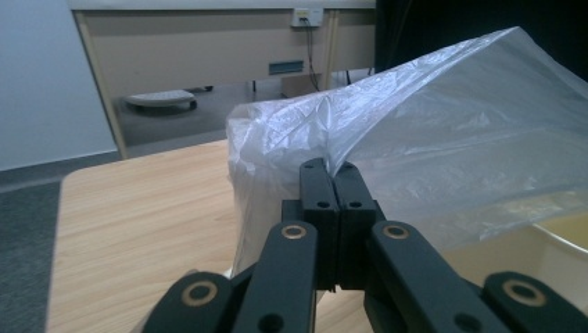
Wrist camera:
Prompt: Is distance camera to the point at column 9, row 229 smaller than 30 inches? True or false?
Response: false

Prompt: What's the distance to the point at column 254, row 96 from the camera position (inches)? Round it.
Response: roughly 86 inches

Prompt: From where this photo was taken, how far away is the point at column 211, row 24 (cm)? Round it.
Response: roughly 132 centimetres

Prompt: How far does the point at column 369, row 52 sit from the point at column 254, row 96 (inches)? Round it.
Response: roughly 34 inches

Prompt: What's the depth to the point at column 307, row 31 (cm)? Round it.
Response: roughly 155 centimetres

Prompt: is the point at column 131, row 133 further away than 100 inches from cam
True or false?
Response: false

